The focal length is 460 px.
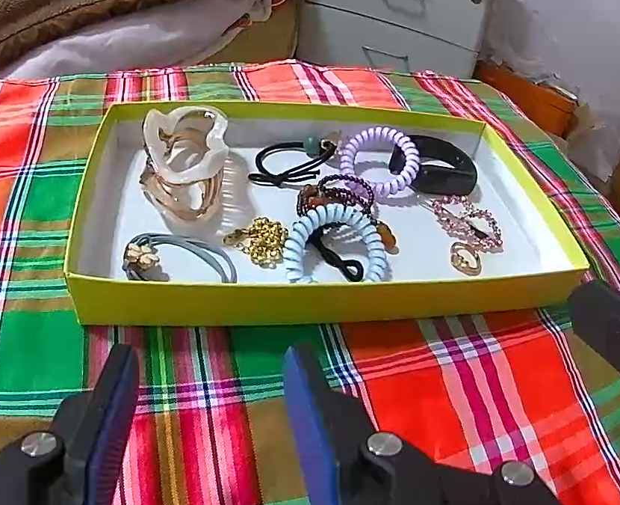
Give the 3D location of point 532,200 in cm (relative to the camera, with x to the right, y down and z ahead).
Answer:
(15.5, -3.3, 28.7)

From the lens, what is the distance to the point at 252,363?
19.7 cm

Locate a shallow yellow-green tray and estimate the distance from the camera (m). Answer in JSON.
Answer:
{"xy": [291, 303], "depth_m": 0.197}

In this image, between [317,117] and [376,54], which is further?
[376,54]

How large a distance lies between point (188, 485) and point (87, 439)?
0.10m

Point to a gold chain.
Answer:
(261, 239)

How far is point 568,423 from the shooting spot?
0.669 feet

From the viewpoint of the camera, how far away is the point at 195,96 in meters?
0.33

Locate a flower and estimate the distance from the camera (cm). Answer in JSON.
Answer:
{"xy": [143, 257], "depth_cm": 20.3}

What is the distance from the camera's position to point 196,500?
0.495 feet

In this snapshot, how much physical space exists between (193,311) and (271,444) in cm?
6.5

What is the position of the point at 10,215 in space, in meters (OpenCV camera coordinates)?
(-0.170, -0.021, 0.223)

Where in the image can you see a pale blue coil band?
[336, 243]

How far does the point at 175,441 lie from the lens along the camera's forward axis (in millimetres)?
164

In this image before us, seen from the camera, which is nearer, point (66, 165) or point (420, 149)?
point (66, 165)

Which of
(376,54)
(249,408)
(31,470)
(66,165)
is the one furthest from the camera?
(376,54)

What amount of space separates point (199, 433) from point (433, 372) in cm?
11.1

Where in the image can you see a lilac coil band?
[377,164]

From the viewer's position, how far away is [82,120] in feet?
0.97

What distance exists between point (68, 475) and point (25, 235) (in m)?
0.20

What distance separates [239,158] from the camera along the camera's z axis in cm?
29.2

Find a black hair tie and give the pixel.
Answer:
[287,164]

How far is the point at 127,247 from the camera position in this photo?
0.671 ft
